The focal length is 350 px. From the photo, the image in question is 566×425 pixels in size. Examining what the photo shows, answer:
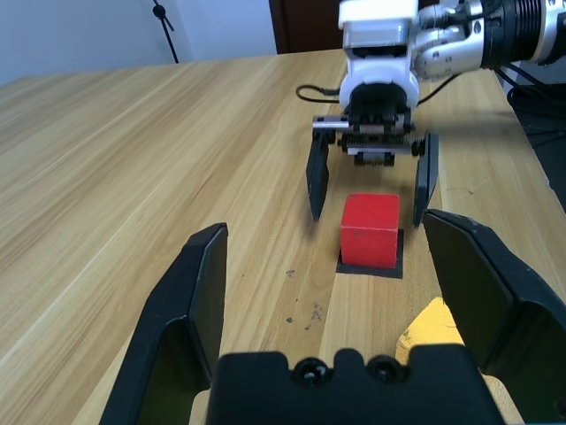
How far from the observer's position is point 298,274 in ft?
0.889

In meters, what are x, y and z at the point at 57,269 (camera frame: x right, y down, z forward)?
(-0.205, 0.051, 0.312)

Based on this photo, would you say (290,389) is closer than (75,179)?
Yes

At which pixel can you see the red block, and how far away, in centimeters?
[370, 230], 24.2 centimeters

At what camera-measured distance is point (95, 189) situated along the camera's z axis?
16.29 inches

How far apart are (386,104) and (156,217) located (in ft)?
0.794

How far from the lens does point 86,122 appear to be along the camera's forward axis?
58.7 cm

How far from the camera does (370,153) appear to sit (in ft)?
0.991

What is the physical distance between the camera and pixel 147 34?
5.359 ft

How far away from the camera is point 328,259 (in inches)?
10.94

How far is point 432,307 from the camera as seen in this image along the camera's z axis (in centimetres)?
18.8

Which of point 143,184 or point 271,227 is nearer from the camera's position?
point 271,227

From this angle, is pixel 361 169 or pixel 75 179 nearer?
pixel 361 169

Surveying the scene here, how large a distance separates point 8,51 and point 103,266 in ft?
3.801

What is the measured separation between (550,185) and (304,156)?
23.8cm

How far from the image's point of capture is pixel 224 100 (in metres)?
0.579

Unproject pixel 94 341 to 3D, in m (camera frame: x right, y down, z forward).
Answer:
(-0.136, 0.092, 0.247)

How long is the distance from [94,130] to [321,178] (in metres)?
0.446
